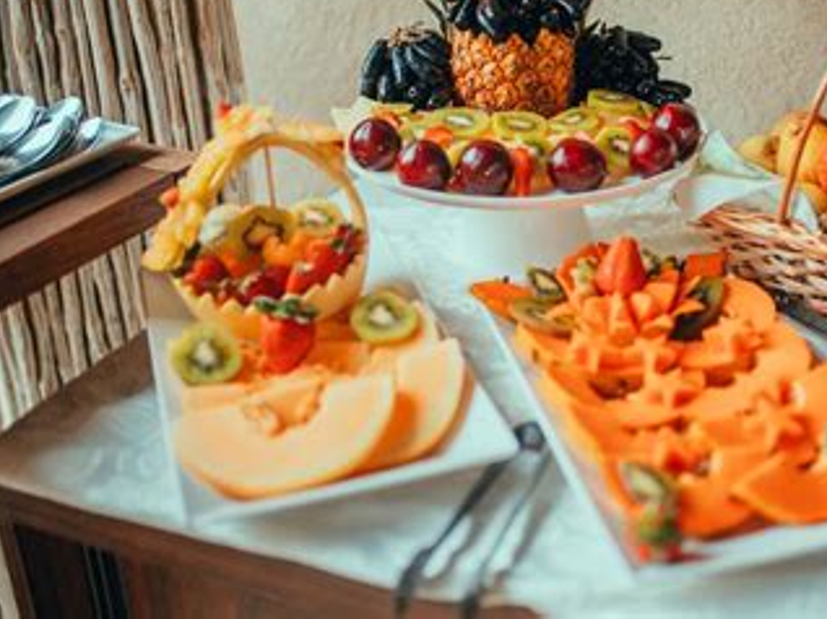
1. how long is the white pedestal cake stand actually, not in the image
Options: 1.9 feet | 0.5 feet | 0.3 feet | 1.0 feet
1.0 feet
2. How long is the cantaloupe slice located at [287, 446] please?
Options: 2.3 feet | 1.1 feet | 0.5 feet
0.5 feet
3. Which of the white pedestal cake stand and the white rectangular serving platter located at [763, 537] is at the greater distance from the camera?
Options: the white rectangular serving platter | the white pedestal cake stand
the white pedestal cake stand
